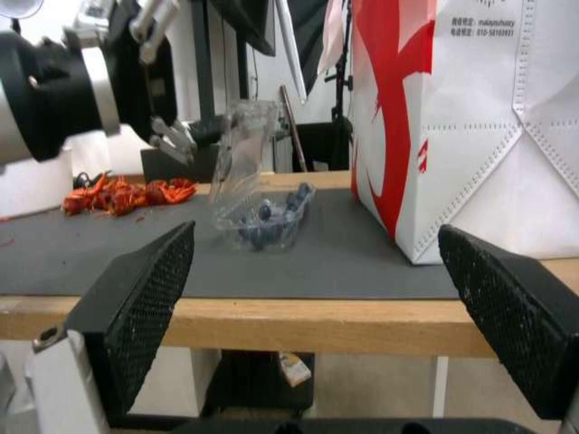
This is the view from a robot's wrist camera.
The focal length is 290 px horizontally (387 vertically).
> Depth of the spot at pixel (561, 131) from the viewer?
10.1 inches
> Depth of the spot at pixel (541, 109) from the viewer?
10.0 inches
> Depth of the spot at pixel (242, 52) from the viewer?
56.7 inches
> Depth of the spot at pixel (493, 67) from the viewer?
9.7 inches
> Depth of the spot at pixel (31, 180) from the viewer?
21.9 inches
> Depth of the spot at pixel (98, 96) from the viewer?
8.8 inches
